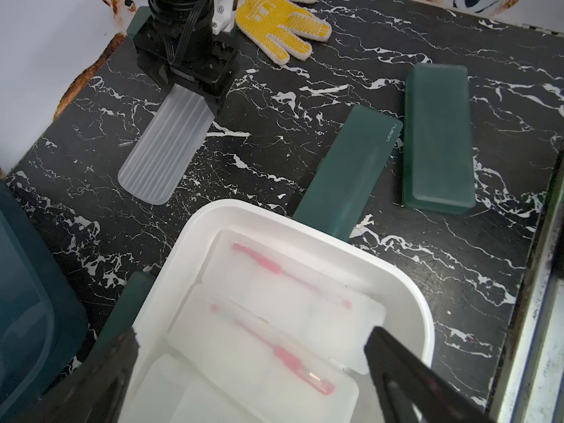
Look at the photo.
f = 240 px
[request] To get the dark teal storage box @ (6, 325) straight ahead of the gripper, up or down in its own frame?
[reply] down
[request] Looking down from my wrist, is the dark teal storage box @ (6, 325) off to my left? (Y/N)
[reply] Y
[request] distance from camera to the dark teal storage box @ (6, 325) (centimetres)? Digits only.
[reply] 32.2
